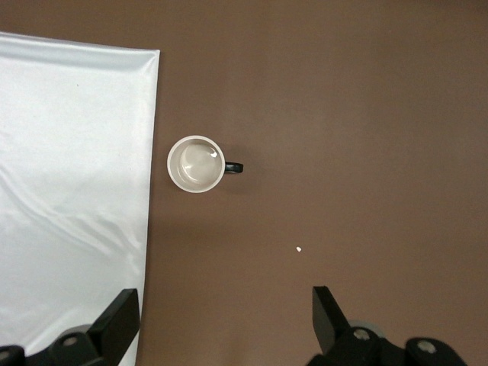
The mug is positioned to the gripper's left.
The forward offset of the mug from the gripper's fingertips along the approach axis is sixteen inches.
For pointing at the mug, the required shift in the wrist image is up.
